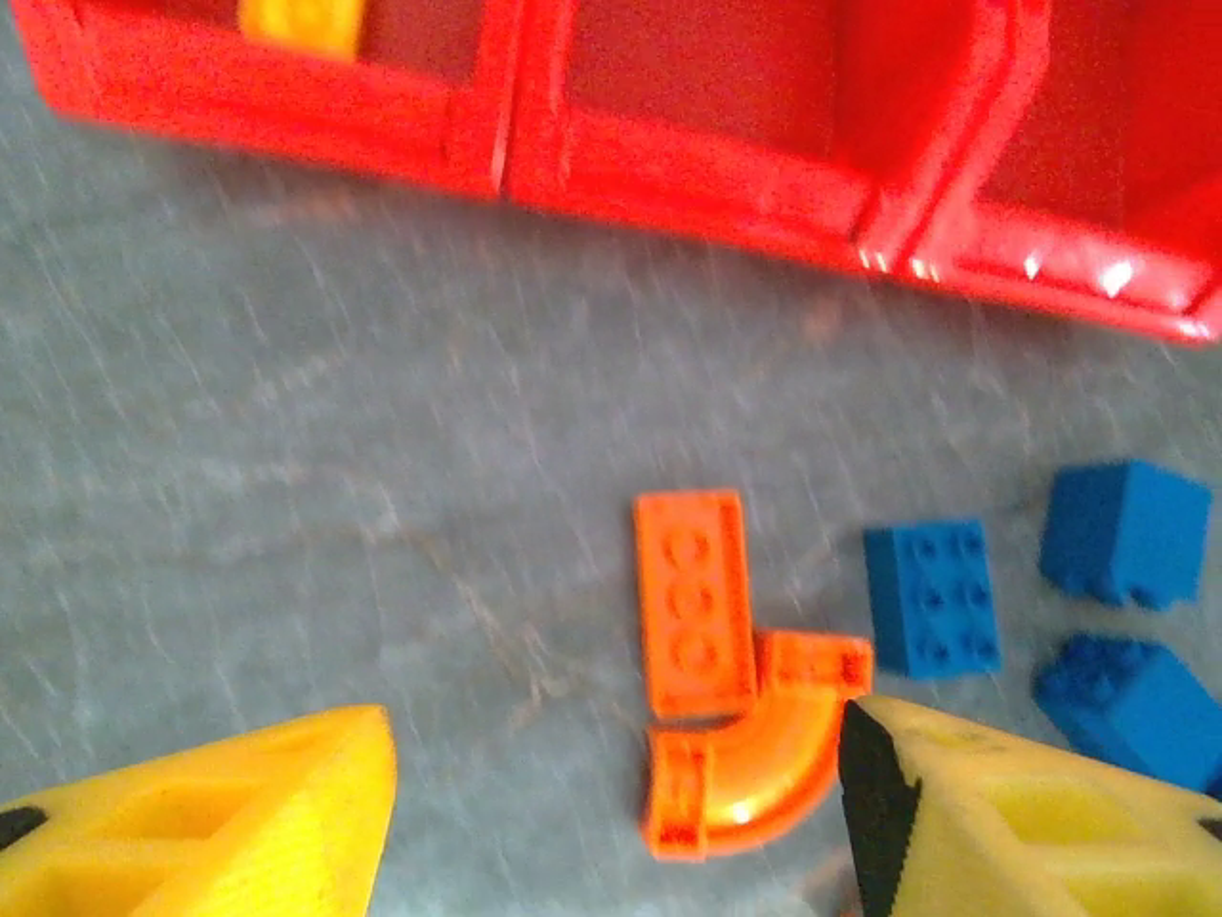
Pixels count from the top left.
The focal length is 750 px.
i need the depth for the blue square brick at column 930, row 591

23.3 centimeters.

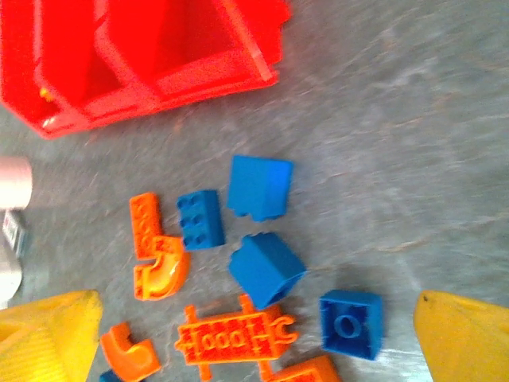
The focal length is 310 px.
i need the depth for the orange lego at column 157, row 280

30.0 centimeters.

